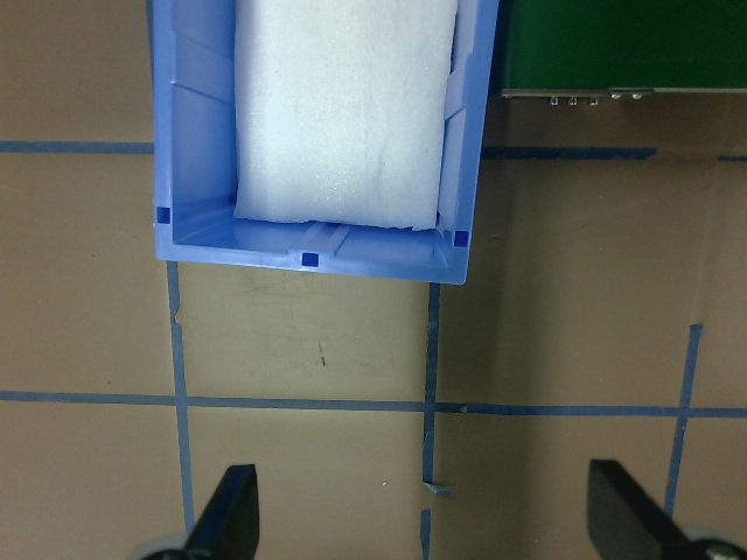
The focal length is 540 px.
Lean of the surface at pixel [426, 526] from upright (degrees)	90
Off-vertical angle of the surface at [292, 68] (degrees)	88
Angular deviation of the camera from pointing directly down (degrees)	13
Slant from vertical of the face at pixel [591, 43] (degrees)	89
